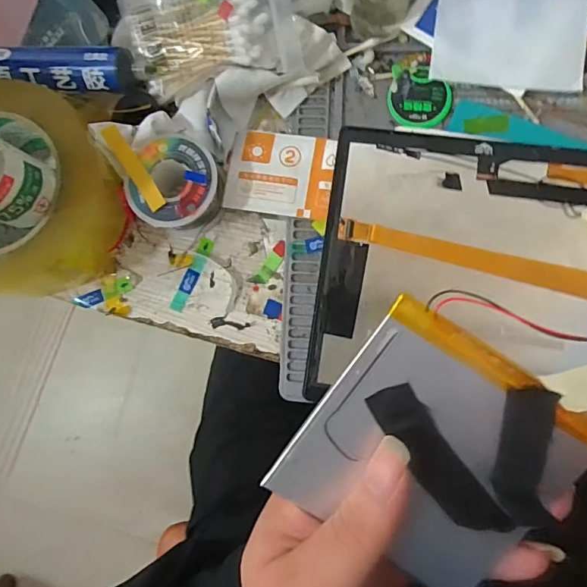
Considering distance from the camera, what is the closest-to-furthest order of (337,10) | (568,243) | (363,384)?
(363,384)
(568,243)
(337,10)

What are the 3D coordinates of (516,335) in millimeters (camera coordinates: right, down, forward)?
(120, 22, 251)

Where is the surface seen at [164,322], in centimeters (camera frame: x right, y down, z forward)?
(-8.0, 1.8, 29.2)

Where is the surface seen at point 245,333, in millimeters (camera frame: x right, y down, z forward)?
(-29, 24, 285)

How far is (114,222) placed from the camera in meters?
0.284

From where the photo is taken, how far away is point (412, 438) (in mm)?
178

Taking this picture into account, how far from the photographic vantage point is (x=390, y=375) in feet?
0.569

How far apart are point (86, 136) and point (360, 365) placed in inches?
8.03

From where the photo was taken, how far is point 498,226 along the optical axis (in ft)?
0.840

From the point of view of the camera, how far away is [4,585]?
1.007 metres

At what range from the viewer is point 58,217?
0.843 ft

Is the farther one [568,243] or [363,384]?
[568,243]

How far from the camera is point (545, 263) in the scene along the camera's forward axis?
0.250 m

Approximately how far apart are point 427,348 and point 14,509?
1295 millimetres

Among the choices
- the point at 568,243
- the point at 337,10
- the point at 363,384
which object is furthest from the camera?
the point at 337,10

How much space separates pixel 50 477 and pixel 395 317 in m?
1.250

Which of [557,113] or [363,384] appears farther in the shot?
[557,113]

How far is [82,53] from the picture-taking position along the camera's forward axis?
267 mm

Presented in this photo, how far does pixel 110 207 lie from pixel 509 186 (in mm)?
230

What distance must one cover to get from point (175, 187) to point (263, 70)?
0.085m

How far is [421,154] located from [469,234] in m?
0.053

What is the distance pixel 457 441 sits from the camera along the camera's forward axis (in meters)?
0.177
